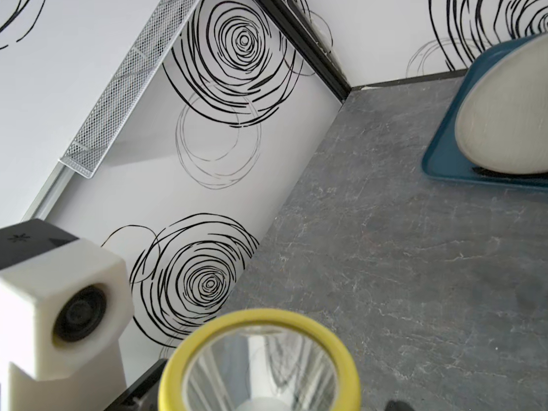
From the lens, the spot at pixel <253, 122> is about 0.756 m away.
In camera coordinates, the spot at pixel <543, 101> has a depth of 0.404 m.
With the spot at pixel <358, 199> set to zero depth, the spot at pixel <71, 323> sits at -0.476 m.
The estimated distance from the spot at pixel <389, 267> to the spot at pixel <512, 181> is 0.175 m.
